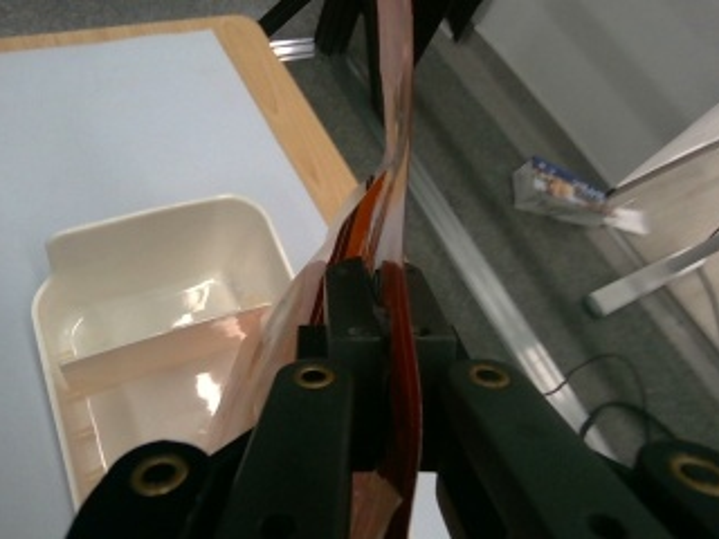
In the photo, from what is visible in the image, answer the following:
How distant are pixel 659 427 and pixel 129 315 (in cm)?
140.5

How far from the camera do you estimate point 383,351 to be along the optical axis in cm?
8.2

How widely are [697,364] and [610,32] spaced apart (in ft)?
3.215

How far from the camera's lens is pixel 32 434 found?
280 millimetres

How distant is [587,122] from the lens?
5.210ft

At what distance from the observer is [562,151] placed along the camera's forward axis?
1.670 meters

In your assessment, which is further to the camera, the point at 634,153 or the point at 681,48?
the point at 634,153

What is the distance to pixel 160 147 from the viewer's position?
0.401 m

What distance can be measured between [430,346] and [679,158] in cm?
205.9

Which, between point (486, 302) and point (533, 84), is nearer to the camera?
point (486, 302)

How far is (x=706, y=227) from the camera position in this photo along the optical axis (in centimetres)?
176.9

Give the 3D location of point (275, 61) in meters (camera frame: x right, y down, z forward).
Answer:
(-0.091, -0.225, 0.521)

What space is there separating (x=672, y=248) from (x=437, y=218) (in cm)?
85.4

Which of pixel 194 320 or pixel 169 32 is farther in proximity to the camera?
pixel 169 32

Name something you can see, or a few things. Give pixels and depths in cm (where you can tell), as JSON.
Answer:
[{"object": "tray", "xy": [156, 225], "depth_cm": 28.1}, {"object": "packet", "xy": [389, 225]}]

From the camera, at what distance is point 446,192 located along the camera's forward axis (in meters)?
1.444

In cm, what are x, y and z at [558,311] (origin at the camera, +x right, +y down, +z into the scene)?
(54.4, 11.4, 137.7)

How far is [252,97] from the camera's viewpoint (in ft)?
1.579
